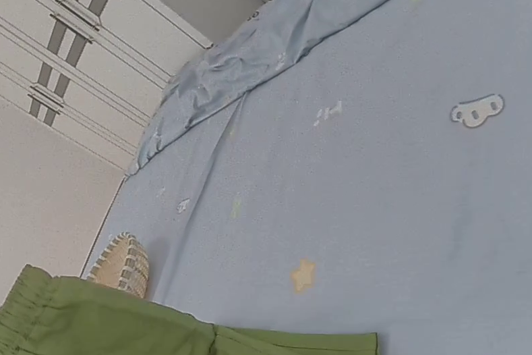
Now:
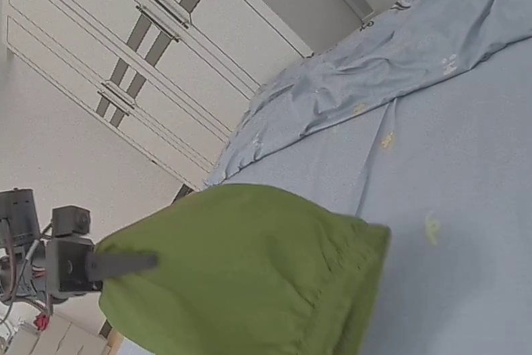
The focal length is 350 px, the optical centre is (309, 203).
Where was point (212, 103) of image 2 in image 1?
[132, 96]
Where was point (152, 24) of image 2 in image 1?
[66, 29]
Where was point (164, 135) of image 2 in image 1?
[95, 129]
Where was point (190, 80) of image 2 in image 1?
[109, 77]
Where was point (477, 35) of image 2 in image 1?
[300, 33]
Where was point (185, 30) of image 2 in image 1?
[97, 32]
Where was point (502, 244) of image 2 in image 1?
[266, 216]
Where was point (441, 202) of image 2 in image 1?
[245, 184]
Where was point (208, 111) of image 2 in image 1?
[129, 104]
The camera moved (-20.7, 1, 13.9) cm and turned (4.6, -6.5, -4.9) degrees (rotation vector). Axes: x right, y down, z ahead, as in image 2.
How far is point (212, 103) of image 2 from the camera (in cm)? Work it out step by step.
In image 1: (132, 96)
Lens distortion: too large to triangulate
Estimated depth ≈ 173.6 cm
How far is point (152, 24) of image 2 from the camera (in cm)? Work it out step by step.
In image 1: (66, 29)
Lens distortion: too large to triangulate
Estimated depth ≈ 139.6 cm
